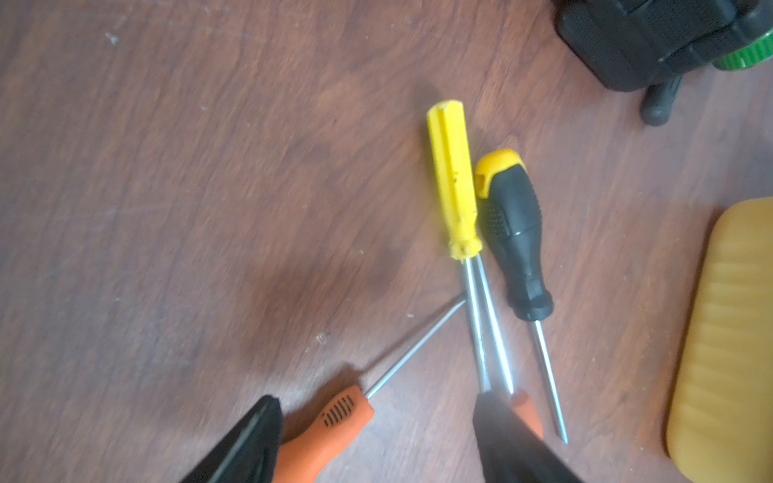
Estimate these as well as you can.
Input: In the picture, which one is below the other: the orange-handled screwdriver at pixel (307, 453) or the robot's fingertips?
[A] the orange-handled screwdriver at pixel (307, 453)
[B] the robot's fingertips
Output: A
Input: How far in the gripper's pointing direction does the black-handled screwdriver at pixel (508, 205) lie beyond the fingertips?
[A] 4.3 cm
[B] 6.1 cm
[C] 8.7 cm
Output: B
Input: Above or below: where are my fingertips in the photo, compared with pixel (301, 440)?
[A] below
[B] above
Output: B
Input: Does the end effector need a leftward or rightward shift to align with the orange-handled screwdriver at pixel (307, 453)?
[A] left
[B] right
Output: A
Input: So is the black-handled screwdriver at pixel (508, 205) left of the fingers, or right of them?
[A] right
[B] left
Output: A
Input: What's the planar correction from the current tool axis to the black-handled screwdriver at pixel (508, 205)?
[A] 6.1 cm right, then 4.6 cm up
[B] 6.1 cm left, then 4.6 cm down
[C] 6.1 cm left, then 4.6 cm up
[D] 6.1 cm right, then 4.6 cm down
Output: A
